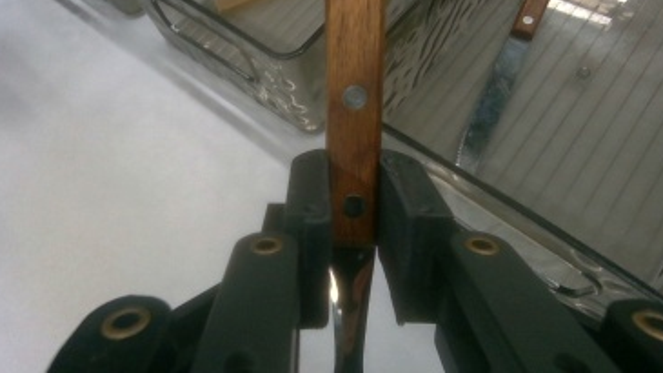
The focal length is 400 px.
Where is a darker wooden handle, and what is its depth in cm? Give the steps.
Position in the image: (364, 24)
Edges: (327, 90), (380, 90)
Size in the image = 380 - 327 = 53 px
Real size ≈ 1.1 cm
Depth = focal length * real size / size in the image = 400 * 1.1 / 53 = 8.3 cm
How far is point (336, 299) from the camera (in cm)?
9.1
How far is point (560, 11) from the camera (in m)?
0.256
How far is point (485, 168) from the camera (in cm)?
21.7
